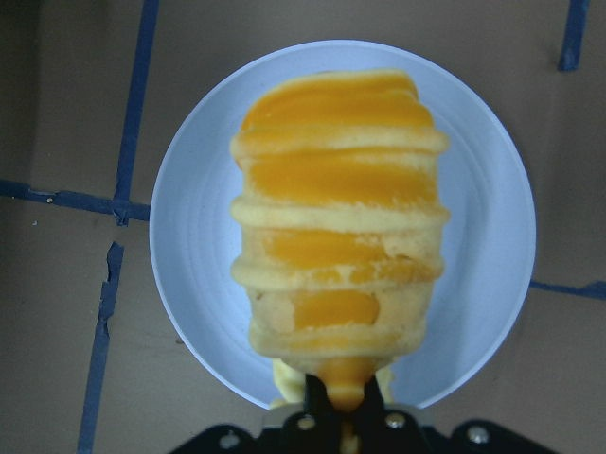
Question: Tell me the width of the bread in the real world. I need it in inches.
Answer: Probably around 2.5 inches.

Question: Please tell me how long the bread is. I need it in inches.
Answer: I'd say 4.1 inches.

